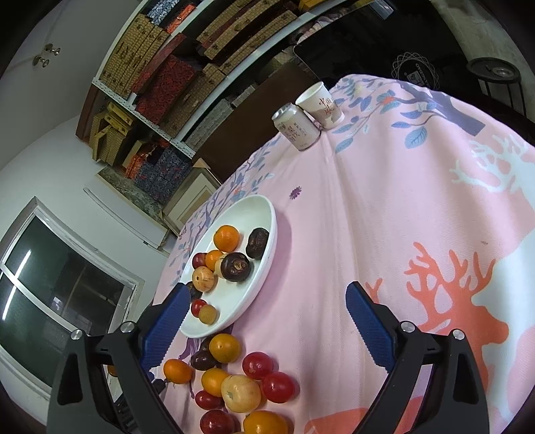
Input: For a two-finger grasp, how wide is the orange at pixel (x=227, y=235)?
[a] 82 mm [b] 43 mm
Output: [b]
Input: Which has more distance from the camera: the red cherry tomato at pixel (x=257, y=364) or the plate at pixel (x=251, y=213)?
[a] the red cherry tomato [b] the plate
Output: [b]
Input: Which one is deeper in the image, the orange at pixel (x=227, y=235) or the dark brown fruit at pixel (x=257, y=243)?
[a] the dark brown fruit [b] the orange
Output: [b]
